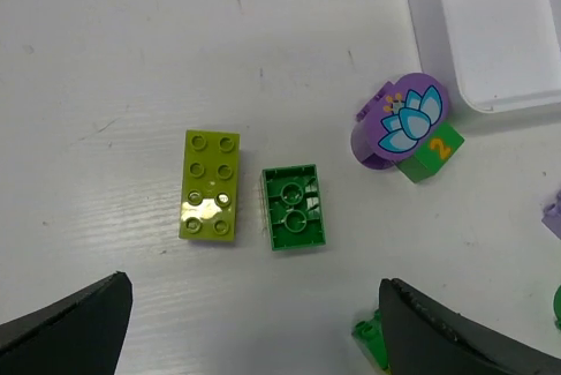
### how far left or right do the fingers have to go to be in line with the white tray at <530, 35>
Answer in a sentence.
The side-to-side move that centers the gripper on the white tray is 19.0 centimetres right.

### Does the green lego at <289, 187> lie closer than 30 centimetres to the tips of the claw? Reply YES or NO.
YES.

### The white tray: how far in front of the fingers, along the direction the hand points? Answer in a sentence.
In the pointing direction, the distance still to close between the jaws and the white tray is 23.6 centimetres.

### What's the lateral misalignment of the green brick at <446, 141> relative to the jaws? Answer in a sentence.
The lateral shift required before the jaws line up with the green brick at <446, 141> is 11.5 centimetres right.

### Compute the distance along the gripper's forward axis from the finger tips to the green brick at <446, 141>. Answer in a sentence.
The along-axis distance from the fingertips to the green brick at <446, 141> works out to 14.5 centimetres.

